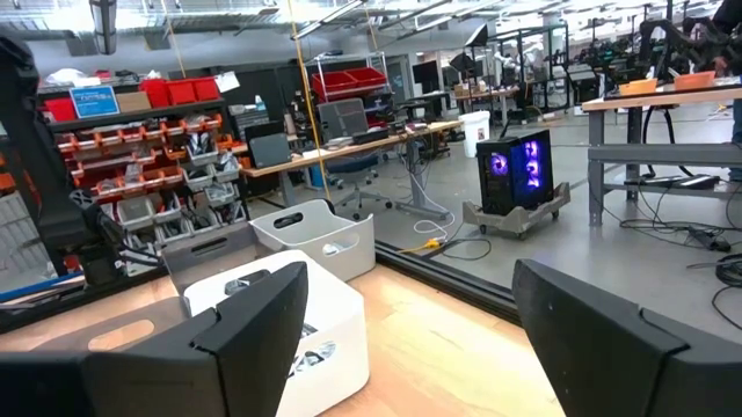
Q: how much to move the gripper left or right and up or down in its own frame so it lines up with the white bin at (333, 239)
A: left: 0.063 m, then down: 0.159 m
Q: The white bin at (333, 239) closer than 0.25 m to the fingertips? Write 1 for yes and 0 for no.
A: 0
